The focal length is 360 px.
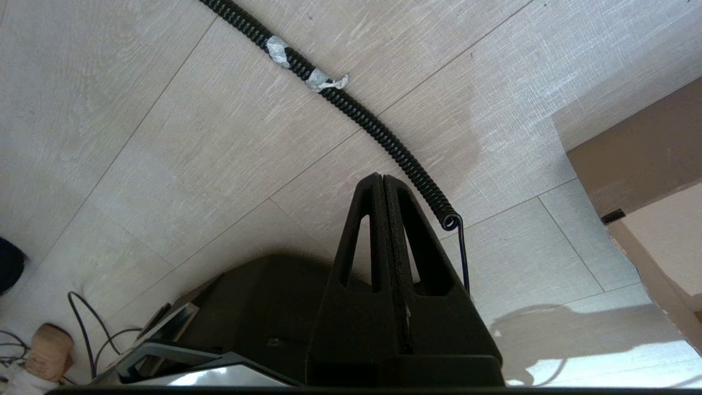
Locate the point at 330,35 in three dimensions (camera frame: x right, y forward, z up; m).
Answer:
(-0.022, 0.391, 0.183)

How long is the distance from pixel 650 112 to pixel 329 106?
33.5 cm

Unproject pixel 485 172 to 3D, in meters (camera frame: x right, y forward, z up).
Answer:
(0.164, 0.433, 0.036)

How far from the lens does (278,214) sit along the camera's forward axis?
0.563 m

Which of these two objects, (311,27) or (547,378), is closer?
(311,27)

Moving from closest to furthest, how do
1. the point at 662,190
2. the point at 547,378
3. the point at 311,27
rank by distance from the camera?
1. the point at 662,190
2. the point at 311,27
3. the point at 547,378

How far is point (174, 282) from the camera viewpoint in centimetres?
75.2

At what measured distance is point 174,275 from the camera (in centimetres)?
73.8

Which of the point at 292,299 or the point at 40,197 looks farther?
the point at 40,197

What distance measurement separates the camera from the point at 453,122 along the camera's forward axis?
409 mm

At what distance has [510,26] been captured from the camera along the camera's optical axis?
345mm

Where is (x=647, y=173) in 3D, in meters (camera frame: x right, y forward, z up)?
(0.255, 0.302, 0.025)

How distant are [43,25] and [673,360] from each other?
1.017m

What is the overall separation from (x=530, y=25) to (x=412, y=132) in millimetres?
158

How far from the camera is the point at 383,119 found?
42.8 centimetres

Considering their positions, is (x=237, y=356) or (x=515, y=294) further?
(x=515, y=294)

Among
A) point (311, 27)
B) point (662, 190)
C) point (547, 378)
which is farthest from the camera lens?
point (547, 378)

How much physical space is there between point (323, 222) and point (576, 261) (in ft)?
1.156

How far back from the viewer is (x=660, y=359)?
0.533m

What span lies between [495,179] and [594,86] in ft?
0.450

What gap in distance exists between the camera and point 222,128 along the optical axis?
49.9 centimetres

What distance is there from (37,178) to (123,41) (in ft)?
1.337

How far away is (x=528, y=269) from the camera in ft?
1.627
